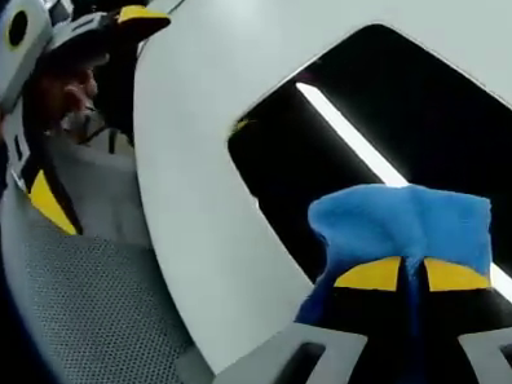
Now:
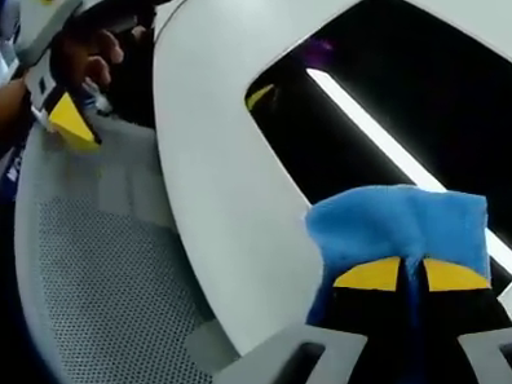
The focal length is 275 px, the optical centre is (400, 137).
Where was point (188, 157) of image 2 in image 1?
[170, 193]
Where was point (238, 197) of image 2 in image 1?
[224, 244]
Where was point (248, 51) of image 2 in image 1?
[232, 78]
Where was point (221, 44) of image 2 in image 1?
[204, 68]
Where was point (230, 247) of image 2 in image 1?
[219, 295]
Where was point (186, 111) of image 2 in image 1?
[168, 141]
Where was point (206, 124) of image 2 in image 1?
[188, 159]
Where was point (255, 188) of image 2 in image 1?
[241, 236]
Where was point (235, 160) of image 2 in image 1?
[220, 204]
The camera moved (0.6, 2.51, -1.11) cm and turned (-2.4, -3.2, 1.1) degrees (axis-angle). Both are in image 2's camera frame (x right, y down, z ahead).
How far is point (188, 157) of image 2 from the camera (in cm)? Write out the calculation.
In image 1: (170, 193)
Lens distortion: too large to triangulate
Depth ≈ 18.6 cm
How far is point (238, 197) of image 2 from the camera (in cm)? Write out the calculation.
In image 1: (224, 244)
Lens distortion: too large to triangulate
Depth ≈ 16.4 cm
